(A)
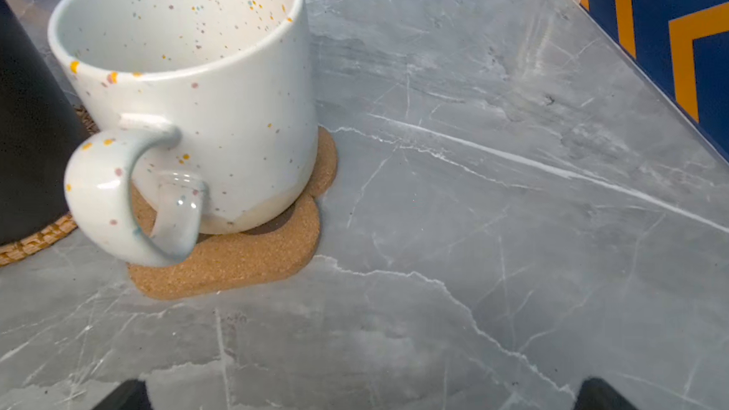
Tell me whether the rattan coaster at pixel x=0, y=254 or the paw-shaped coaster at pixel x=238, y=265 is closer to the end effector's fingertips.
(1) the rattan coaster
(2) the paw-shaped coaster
(2)
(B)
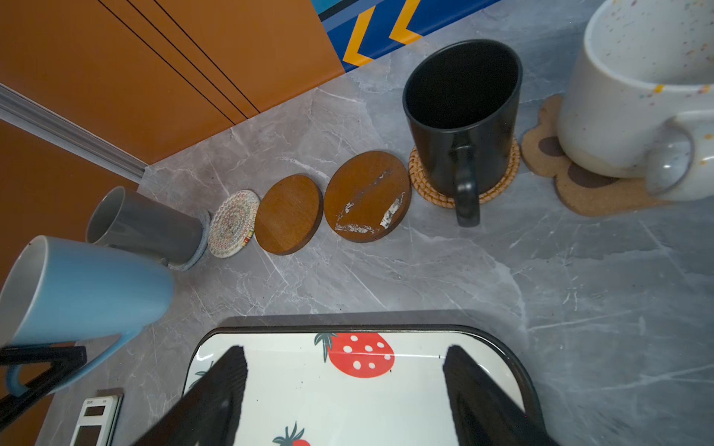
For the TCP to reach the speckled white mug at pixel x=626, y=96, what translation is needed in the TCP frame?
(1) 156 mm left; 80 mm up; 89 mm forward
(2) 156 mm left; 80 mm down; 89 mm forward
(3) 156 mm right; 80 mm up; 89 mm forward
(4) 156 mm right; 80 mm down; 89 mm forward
(3)
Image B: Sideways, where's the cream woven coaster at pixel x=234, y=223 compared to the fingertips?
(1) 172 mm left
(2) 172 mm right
(1)
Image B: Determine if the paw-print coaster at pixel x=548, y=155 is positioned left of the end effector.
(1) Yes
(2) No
(2)
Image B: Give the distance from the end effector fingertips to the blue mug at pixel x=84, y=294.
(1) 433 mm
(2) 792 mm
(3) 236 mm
(3)
